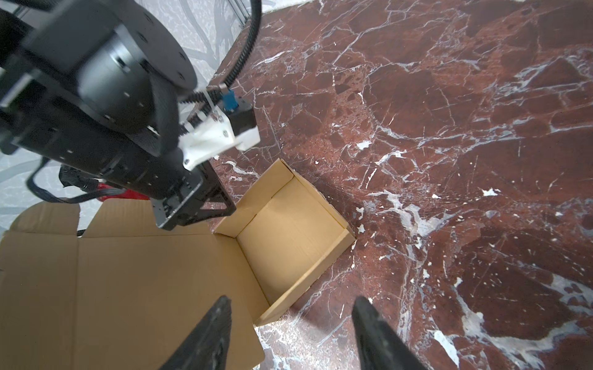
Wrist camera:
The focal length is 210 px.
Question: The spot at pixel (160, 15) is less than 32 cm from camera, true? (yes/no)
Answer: No

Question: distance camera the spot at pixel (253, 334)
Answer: 24.1 cm

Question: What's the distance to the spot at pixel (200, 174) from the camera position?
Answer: 21.2 cm

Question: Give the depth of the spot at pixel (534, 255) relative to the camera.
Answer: 19.9 cm

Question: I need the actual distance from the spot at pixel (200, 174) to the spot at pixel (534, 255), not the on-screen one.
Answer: 33.2 cm

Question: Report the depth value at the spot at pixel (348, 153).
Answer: 33.4 cm

